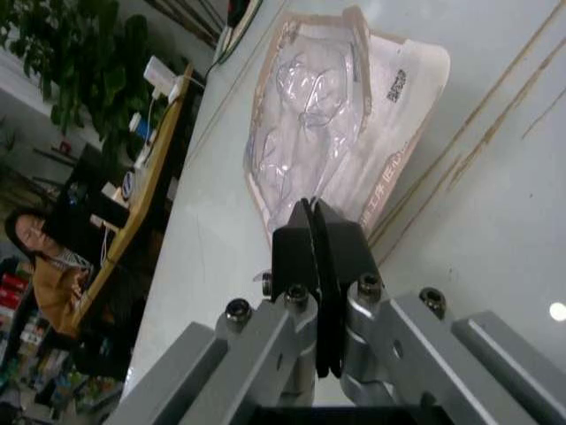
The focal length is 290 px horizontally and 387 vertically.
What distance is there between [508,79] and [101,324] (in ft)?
6.520

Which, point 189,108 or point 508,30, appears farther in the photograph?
point 189,108

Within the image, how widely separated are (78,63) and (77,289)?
50.17 inches

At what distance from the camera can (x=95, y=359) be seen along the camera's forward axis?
5.387 ft

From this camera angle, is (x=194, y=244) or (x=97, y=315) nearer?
(x=194, y=244)

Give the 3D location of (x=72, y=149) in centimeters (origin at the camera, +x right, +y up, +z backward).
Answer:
(-214.4, 50.8, -293.2)

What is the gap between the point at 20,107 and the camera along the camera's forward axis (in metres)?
2.586

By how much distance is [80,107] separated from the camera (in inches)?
85.16

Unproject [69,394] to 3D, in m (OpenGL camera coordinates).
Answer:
(-2.303, -1.468, -3.109)

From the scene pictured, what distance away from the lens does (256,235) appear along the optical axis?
0.706 ft

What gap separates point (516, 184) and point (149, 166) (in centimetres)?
131.9

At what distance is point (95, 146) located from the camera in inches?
100.19

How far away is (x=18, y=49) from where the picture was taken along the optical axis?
6.611 ft

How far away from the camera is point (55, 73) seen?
2.046 meters

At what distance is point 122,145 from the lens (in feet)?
7.868

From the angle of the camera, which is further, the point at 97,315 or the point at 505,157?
the point at 97,315

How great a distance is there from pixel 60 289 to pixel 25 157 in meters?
1.861
